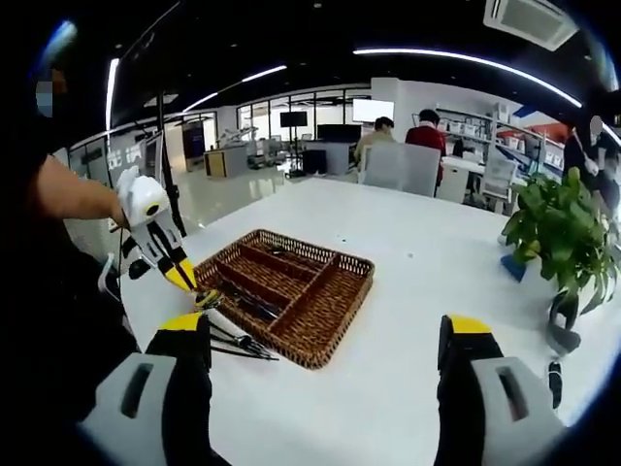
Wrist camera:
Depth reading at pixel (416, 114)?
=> about 393.5 centimetres
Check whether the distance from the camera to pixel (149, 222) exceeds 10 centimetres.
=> yes
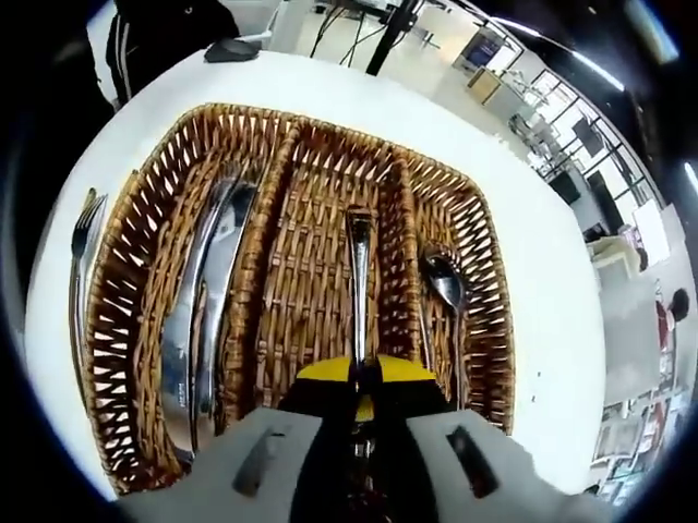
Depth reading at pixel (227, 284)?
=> about 12.1 centimetres
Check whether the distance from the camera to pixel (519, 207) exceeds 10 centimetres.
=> yes
